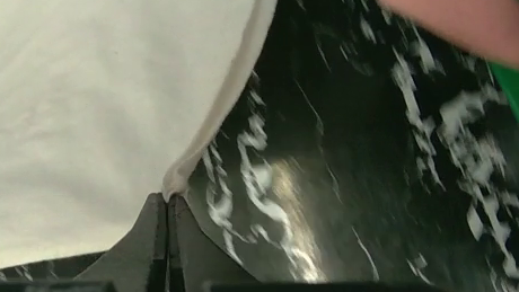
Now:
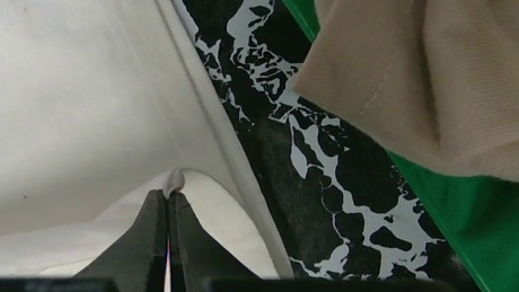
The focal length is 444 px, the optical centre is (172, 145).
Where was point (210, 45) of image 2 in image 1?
[425, 124]
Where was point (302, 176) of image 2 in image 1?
[475, 235]
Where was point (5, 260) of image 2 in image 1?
hidden
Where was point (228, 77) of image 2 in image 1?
[433, 149]
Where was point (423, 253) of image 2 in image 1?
out of view
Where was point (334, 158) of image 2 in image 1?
[506, 228]
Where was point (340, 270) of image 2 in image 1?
out of view
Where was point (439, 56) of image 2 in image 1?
out of view
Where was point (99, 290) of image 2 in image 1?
on the gripper
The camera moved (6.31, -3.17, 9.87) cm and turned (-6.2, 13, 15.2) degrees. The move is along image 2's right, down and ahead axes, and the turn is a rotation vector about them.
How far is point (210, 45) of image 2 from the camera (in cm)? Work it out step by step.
Same point in image 1: (425, 124)
Lens distortion: small
Without the rotation = (425, 124) rotated by (6.2, -13, -15.2) degrees = (290, 32)
Disparity in x = 290 - 210 = 80 px
Pixels from centre = 290 - 172 = 118 px
Depth = (focal length × move right - pixels from centre × move ahead) / disparity = (444 × 6.31 - 118 × 9.87) / 80 = (2801.64 - 1164.66) / 80 = 1636.98 / 80 = 20.5 cm
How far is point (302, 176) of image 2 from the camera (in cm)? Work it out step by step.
Same point in image 1: (475, 235)
Lens distortion: small
Without the rotation = (475, 235) rotated by (6.2, -13, -15.2) degrees = (350, 119)
Disparity in y = 119 - 176 = -57 px
Pixels from centre = 119 - 145 = -26 px
Depth = (focal length × move down - pixels from centre × move ahead) / disparity = (444 × (-3.17) - (-26) × 9.87) / (-57) = (-1407.48 - (-256.62)) / (-57) = -1150.86 / (-57) = 20.2 cm
